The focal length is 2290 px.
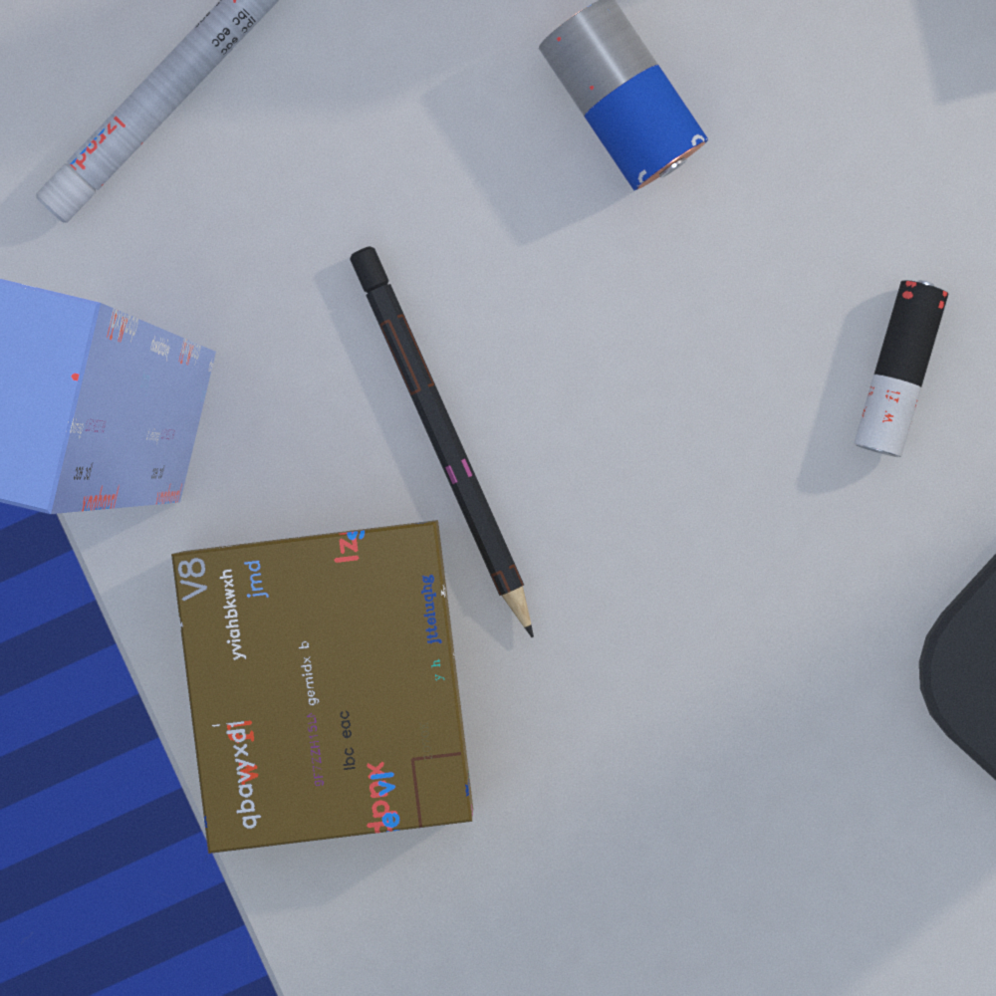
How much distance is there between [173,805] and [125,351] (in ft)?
2.706

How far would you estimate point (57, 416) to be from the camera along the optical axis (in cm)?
48.0

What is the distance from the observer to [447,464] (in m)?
0.668

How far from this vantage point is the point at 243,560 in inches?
25.53

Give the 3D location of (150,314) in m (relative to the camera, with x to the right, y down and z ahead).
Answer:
(-0.102, -0.054, 0.675)

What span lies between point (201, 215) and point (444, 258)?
73 millimetres

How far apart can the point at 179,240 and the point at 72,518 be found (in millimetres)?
88

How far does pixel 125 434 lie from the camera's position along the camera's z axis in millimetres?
551

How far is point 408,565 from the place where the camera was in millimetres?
648

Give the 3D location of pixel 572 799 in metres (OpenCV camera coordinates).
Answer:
(0.022, 0.089, 0.676)

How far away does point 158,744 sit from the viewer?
1315 mm

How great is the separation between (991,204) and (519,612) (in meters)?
0.183

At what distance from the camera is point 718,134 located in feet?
2.211

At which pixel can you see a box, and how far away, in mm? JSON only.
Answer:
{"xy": [323, 686], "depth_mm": 649}

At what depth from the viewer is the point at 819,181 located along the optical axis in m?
0.674
